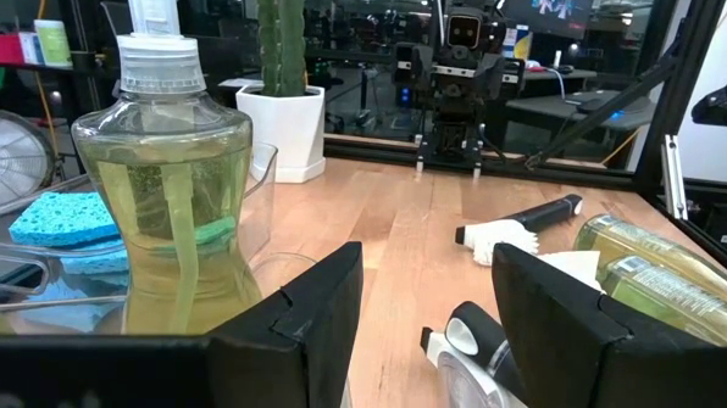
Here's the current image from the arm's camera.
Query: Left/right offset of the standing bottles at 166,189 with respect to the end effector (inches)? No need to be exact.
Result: left by 4 inches
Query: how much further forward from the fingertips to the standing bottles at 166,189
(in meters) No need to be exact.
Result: 0.04 meters
